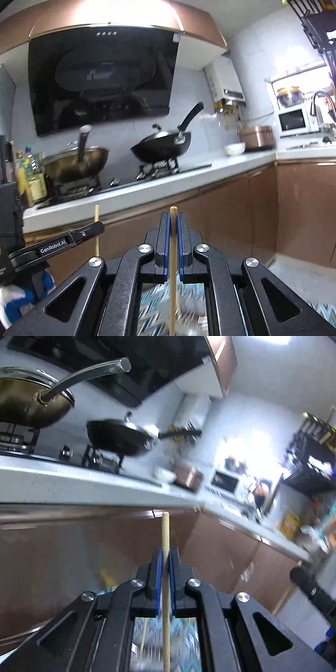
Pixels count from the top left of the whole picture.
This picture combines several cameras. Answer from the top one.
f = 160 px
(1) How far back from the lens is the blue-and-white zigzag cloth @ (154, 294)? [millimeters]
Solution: 389 millimeters.
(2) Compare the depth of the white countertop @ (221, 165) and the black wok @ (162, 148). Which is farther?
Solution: The black wok.
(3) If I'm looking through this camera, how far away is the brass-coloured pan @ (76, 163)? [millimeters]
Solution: 525 millimeters.
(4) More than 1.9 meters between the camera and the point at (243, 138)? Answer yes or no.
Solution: No.
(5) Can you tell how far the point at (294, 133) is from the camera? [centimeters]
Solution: 103 centimeters.
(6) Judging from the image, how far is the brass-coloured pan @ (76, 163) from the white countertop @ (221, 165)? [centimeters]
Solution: 55 centimeters.
